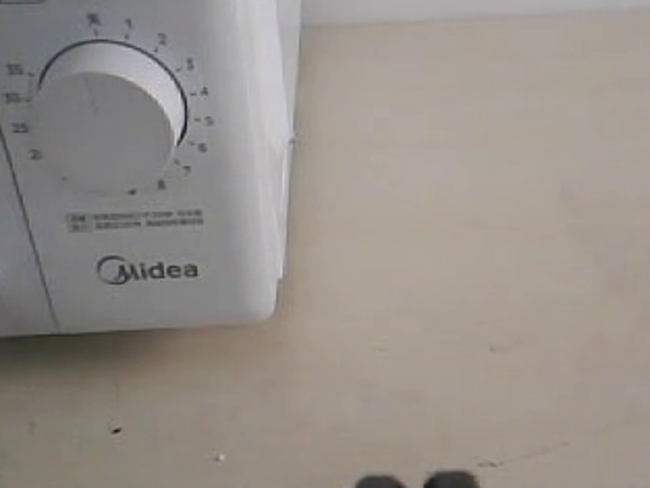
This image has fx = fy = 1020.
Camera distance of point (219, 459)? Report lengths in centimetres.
36.6 centimetres
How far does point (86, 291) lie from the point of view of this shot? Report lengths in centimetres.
38.6 centimetres
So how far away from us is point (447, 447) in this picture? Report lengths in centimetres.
36.1 centimetres
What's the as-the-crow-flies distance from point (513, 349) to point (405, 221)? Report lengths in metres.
0.105 metres
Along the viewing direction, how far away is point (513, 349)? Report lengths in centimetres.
40.2 centimetres
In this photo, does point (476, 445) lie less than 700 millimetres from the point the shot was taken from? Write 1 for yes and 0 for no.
1
